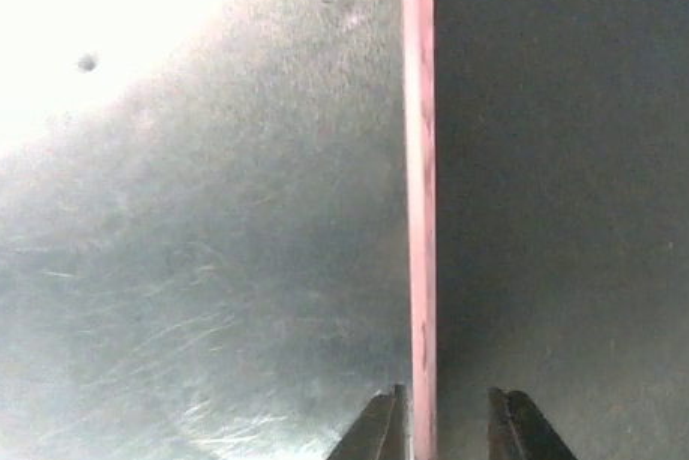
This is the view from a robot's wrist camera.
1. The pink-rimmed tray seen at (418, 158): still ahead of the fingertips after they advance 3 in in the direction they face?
No
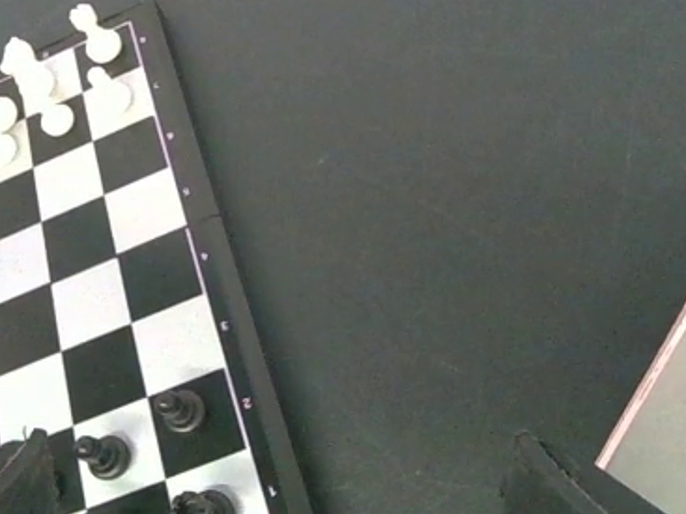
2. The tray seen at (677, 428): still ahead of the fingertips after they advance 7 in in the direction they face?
No
